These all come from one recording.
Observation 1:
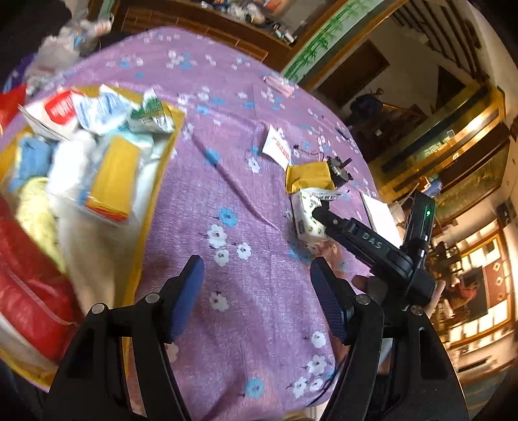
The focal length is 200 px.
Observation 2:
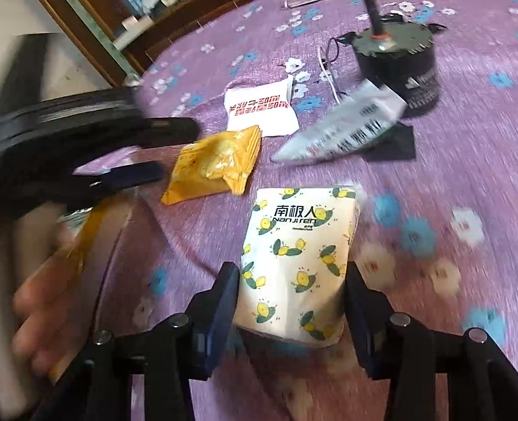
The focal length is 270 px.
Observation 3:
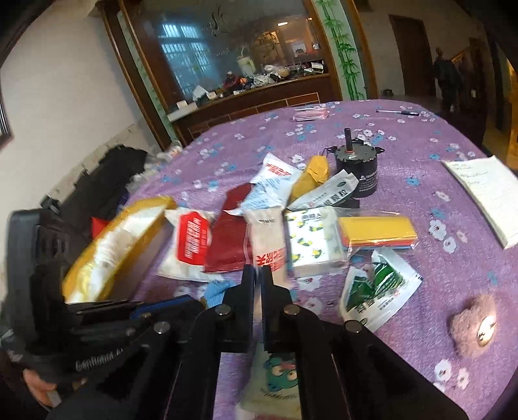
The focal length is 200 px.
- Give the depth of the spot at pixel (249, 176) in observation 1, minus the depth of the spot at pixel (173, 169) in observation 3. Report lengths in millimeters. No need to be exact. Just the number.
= -256
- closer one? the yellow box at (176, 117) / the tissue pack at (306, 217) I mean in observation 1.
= yellow box
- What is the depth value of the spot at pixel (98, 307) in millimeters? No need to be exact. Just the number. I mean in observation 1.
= 60
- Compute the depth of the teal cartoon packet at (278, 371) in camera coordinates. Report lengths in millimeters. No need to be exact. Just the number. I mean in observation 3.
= 117
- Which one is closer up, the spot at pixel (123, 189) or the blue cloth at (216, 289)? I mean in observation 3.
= blue cloth at (216, 289)
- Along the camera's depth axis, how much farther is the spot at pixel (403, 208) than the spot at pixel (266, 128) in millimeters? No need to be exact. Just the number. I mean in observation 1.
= 1772
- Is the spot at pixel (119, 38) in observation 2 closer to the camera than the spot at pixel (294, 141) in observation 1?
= no
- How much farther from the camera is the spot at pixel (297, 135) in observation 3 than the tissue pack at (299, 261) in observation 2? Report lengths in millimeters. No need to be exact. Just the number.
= 333
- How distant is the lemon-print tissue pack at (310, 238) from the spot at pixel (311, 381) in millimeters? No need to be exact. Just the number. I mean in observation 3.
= 147
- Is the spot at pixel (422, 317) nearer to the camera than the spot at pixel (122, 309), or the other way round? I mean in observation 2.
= spot at pixel (422, 317)
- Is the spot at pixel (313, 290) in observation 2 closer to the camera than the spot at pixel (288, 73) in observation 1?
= yes
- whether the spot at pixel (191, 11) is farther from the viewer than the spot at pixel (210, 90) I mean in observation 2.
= yes
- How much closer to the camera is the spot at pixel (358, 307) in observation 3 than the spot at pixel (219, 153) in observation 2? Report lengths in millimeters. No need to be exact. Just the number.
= 64
